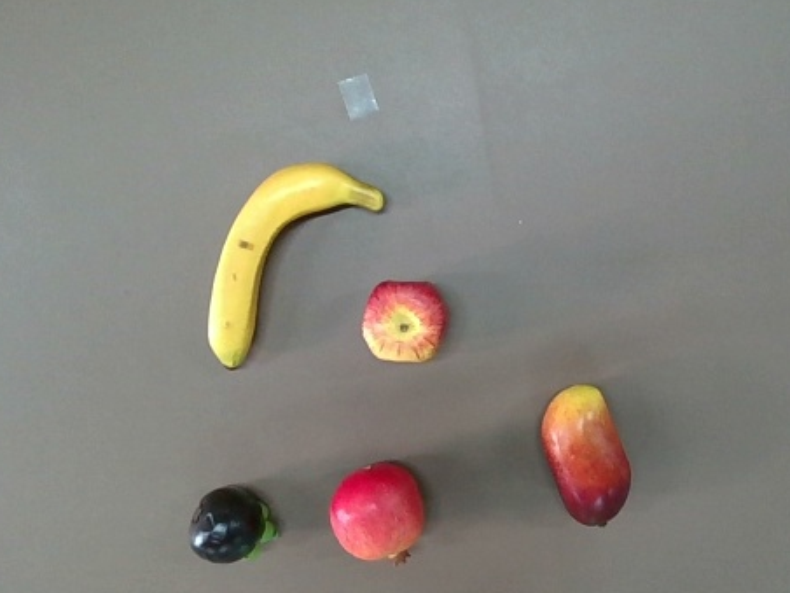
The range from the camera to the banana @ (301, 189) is 51.6 centimeters.
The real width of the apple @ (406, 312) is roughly 6.2 centimeters.
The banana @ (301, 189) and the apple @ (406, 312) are 12.4 centimeters apart.
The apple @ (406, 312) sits 51.1 centimeters from the camera.
